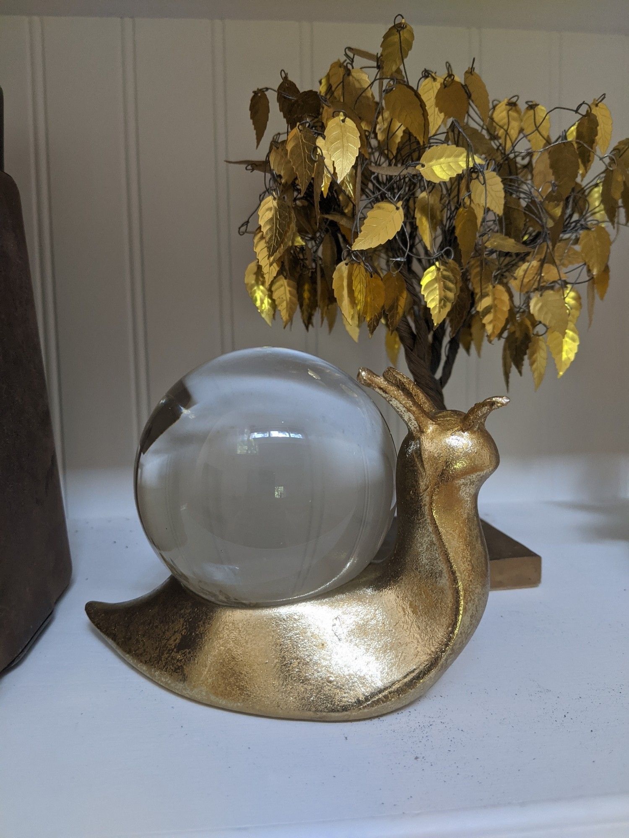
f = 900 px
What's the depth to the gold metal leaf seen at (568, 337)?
0.332 metres.

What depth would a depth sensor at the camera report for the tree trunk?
0.360 metres.

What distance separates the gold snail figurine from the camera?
0.269 metres.

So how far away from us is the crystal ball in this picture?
0.258 metres.

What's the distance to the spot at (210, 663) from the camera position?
0.269 metres.

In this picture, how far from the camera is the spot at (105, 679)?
0.286 metres.

